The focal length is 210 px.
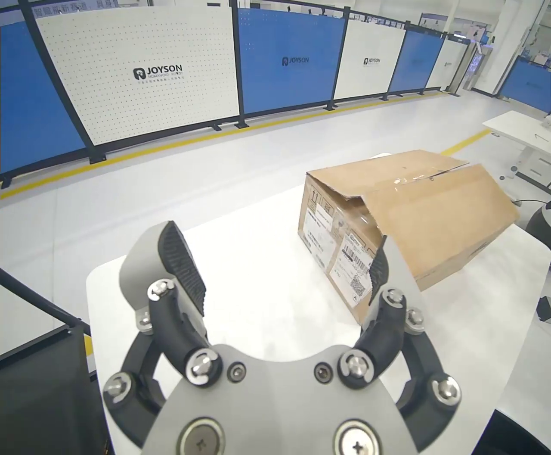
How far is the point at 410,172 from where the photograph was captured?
36.0 centimetres

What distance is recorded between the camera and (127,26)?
1395 mm

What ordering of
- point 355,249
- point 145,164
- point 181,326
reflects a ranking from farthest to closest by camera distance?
1. point 145,164
2. point 355,249
3. point 181,326

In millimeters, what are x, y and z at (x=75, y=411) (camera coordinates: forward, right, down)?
(409, -470, 418)

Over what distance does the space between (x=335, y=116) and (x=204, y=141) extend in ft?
6.061

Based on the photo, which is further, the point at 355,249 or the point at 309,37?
the point at 309,37

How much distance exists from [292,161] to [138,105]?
4.897ft

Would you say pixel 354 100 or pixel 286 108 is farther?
pixel 354 100

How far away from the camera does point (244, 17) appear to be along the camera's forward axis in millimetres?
1780

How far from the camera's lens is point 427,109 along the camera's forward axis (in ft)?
11.507

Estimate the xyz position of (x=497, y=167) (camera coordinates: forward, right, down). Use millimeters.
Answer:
(2184, 2493, -698)

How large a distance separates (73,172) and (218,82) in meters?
1.571

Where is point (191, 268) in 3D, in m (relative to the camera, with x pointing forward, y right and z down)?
(0.104, -0.046, 0.021)

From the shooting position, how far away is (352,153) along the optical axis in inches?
86.11

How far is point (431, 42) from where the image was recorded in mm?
3183

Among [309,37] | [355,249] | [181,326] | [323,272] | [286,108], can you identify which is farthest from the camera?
[286,108]

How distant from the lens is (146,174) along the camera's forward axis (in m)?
1.721

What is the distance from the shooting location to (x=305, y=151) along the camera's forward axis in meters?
2.143

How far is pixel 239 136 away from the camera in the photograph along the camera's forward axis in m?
2.291

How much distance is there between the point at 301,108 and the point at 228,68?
1.145 meters

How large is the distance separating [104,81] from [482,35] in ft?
21.860

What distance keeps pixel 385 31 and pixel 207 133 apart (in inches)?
111.03

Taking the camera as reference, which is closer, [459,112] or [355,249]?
[355,249]
